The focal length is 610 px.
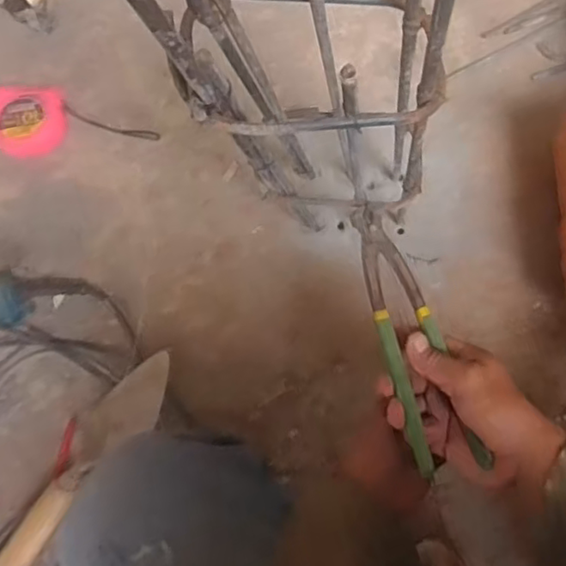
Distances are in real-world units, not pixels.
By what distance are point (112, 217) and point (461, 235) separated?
0.433 metres

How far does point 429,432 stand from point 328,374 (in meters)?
0.269

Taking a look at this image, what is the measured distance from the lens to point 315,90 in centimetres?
79.4

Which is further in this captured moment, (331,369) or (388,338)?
(331,369)

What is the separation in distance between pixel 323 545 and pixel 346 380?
306 millimetres

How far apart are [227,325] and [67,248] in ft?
0.713

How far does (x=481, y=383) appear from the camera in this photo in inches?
18.25

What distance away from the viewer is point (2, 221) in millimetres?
823

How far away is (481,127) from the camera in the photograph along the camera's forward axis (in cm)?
74.2

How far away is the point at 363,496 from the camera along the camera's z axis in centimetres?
48.5

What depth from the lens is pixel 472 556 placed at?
72.7 cm

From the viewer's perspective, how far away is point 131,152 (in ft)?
2.640

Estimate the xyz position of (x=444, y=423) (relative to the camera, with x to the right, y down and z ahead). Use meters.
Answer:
(0.130, 0.105, 0.499)

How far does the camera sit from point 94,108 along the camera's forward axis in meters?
0.796

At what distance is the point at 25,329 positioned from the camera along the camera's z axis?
0.792 meters

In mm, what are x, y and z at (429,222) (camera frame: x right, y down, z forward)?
(186, -78, 751)

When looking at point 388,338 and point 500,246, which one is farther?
point 500,246

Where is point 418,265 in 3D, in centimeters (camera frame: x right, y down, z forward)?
(16.8, -2.4, 73.8)

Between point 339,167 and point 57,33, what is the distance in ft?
1.355

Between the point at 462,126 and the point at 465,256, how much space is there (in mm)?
168

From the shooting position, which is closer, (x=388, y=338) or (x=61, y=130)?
(x=388, y=338)
